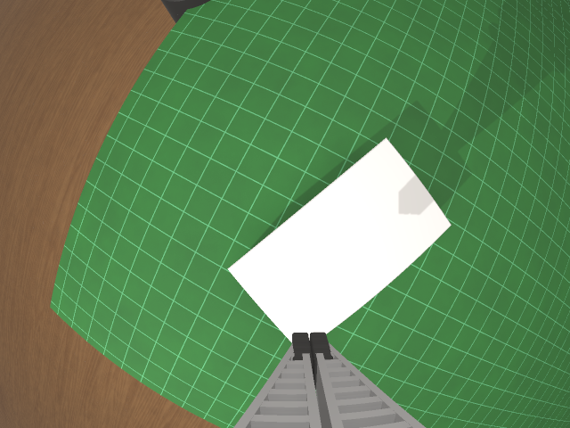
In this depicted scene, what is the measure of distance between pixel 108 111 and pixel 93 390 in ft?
4.814

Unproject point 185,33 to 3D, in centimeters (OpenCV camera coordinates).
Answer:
(-11.2, -20.3, 25.7)

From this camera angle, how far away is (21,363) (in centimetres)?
110.3

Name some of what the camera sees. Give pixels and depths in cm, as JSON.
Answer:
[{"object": "box", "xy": [342, 245], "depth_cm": 19.8}]

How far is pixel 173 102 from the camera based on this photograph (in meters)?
0.256

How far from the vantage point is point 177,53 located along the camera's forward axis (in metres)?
0.257

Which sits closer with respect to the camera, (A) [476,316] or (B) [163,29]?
(A) [476,316]

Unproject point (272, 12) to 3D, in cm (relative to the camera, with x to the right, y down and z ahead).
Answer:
(-1.3, -22.0, 25.3)

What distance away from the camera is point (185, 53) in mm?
256

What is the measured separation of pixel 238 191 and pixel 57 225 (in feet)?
4.531

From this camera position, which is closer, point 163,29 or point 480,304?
point 480,304

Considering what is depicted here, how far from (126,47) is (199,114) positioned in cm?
131.5

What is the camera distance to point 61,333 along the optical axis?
108.3 centimetres

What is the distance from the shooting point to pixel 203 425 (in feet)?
3.430

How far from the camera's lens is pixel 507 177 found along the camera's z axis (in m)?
0.241

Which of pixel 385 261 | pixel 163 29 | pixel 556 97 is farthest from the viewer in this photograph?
pixel 163 29

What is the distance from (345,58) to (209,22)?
15.6 centimetres

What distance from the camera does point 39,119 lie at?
110.1 cm
